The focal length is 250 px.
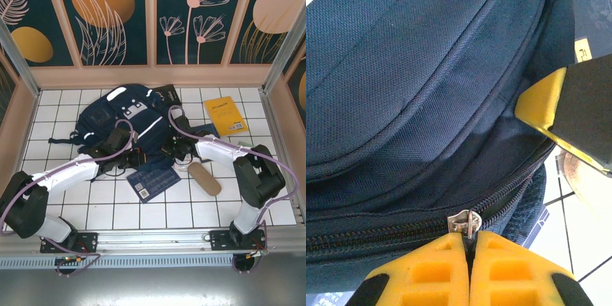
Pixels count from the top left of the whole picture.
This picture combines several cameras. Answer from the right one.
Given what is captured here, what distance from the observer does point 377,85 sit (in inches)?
4.60

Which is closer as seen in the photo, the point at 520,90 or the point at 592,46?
the point at 520,90

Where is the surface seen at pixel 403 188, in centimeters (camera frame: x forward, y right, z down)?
(13.0, -2.9, 1.9)

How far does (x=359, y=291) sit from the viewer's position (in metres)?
0.057

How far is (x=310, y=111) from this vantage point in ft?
0.357

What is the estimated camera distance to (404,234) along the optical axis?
0.106 m

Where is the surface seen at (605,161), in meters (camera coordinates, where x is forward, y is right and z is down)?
(0.114, 0.067, 0.004)

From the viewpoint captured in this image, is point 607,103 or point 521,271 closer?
point 521,271

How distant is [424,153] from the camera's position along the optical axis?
0.134 m

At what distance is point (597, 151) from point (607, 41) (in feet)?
0.906

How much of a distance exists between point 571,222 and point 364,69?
0.857ft

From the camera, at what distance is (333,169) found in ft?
0.370

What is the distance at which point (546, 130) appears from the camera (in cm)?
13.5

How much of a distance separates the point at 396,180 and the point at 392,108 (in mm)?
37

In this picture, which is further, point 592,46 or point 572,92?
point 592,46

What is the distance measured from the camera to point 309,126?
109 mm

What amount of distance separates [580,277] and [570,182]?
114 mm
